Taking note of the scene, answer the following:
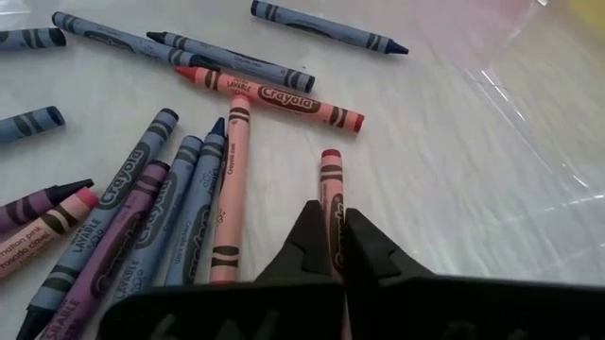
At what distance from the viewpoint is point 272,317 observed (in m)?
0.037

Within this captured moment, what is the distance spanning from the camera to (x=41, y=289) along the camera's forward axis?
0.281 ft

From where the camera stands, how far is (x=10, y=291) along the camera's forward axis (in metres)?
0.091

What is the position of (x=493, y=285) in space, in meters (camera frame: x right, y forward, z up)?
(0.023, 0.037, -0.014)

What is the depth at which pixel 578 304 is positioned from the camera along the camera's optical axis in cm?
3.7

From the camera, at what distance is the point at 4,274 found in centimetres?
9.0

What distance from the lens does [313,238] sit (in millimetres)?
79

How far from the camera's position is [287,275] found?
60 millimetres

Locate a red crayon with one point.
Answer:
[330, 184]

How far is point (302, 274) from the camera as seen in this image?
0.200 feet

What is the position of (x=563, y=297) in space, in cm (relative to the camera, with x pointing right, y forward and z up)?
(3.1, 3.7, -1.5)
